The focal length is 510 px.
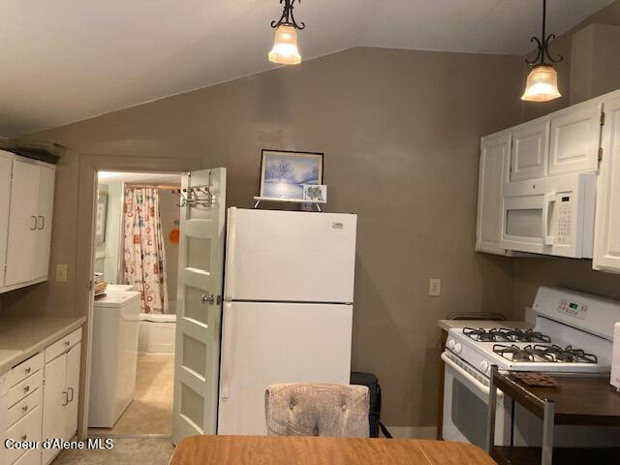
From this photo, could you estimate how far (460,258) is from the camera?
11.7ft

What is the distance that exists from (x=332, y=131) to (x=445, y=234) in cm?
107

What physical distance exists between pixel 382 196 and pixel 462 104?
0.86 meters

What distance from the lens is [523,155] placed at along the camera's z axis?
2.91 metres

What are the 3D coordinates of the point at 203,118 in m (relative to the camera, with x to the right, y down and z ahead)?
(-0.71, -0.76, 3.38)

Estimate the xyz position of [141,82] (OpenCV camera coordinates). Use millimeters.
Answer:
(-979, -871, 2951)

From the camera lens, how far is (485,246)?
11.1 feet

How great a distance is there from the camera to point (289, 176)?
10.9 feet

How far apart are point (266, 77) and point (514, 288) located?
226 cm

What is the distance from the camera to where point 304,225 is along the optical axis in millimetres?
2867

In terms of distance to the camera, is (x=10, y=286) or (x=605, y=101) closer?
(x=605, y=101)

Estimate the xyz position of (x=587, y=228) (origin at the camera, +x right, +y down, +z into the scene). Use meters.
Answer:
(1.26, -0.02, 2.29)

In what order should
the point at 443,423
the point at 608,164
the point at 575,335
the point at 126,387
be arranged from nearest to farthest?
the point at 608,164, the point at 575,335, the point at 443,423, the point at 126,387

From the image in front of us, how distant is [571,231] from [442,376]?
1.40m

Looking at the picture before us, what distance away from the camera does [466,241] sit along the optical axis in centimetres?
356

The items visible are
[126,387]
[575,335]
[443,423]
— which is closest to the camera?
[575,335]

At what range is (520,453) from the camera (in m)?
2.30

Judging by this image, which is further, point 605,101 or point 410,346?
point 410,346

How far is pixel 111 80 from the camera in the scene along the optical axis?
9.08 ft

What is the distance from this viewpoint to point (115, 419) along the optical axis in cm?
359

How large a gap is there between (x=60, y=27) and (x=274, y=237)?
1430 mm

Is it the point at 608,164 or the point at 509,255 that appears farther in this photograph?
the point at 509,255

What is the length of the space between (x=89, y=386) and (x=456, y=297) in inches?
102
